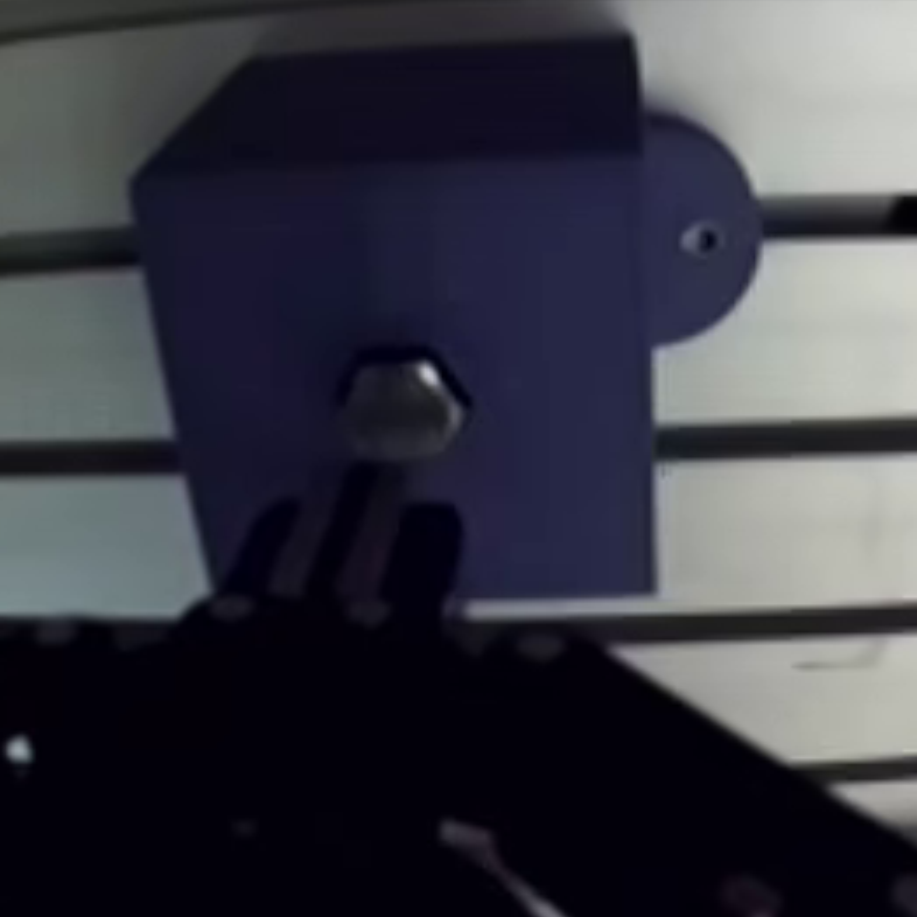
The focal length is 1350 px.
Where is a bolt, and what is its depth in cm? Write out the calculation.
Pixel: (407, 407)
Opposite edges: (344, 409), (467, 409)
Apparent size = 467 − 344 = 123 px
Actual size ≈ 1.8 cm
Distance from the camera = focal length × actual size / apparent size = 1350 × 1.8 / 123 = 19.8 cm
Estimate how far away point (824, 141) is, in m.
0.252
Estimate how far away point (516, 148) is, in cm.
18.7
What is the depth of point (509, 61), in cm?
22.9
